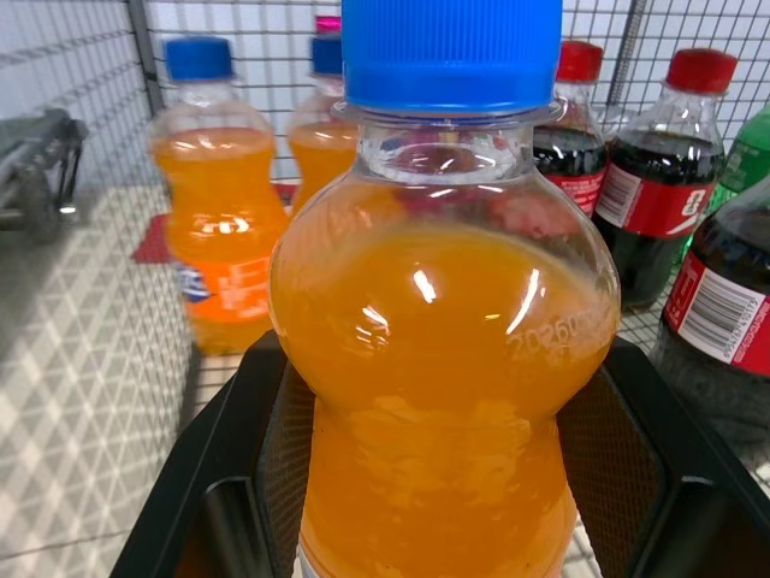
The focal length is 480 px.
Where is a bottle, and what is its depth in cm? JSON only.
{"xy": [212, 143], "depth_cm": 21.9}
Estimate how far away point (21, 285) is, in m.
0.346
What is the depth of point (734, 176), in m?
0.309
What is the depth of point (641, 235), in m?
0.274
